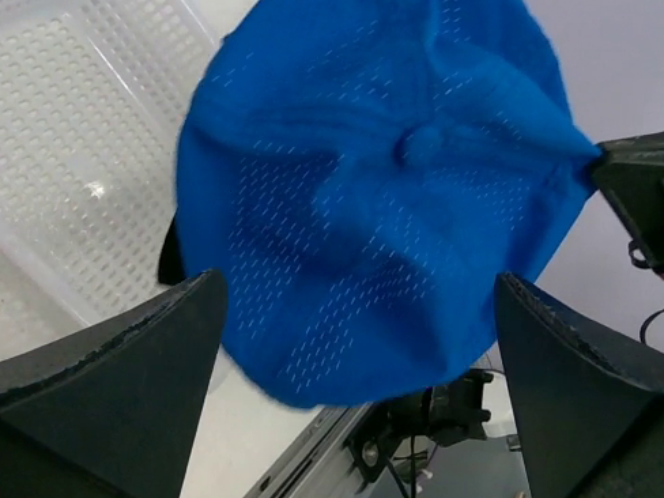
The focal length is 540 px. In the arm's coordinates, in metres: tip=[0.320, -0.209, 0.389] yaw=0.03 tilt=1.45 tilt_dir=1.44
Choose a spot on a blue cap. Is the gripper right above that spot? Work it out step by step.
Blue cap: at (383, 144)
Going straight down, the gripper lands: left of the picture
Offset right in the picture ≈ 0.017 m
Offset up in the picture ≈ 0.058 m
Picture right, in the arm's axes = (cos(yaw), sin(yaw)) = (cos(0.03), sin(0.03)) = (1.000, 0.030)
Picture up, in the arm's axes = (-sin(yaw), cos(yaw)) = (-0.030, 1.000)
Move = offset right × picture right + offset up × picture up = 0.017 × (1.000, 0.030) + 0.058 × (-0.030, 1.000) = (0.015, 0.059) m
Goal = tip + move = (0.320, -0.209) + (0.015, 0.059) = (0.335, -0.150) m
Length of the move = √(0.015² + 0.059²) = 0.061 m
Lined up (within 0.02 m)? 0.061 ≥ 0.02, so no
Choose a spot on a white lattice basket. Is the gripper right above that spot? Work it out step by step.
White lattice basket: at (42, 89)
Going straight down, the gripper lands: left of the picture
Offset right in the picture ≈ -0.014 m (measured in the arm's xy plane; from this camera angle, the point appears right of the landing spot)
Offset up in the picture ≈ 0.254 m
Picture right, in the arm's axes = (cos(yaw), sin(yaw)) = (cos(0.03), sin(0.03)) = (1.000, 0.030)
Picture up, in the arm's axes = (-sin(yaw), cos(yaw)) = (-0.030, 1.000)
Move = offset right × picture right + offset up × picture up = -0.014 × (1.000, 0.030) + 0.254 × (-0.030, 1.000) = (-0.022, 0.254) m
Goal = tip + move = (0.320, -0.209) + (-0.022, 0.254) = (0.298, 0.045) m
Length of the move = √((-0.022)² + 0.254²) = 0.255 m
Lined up (within 0.02 m)? 0.255 ≥ 0.02, so no
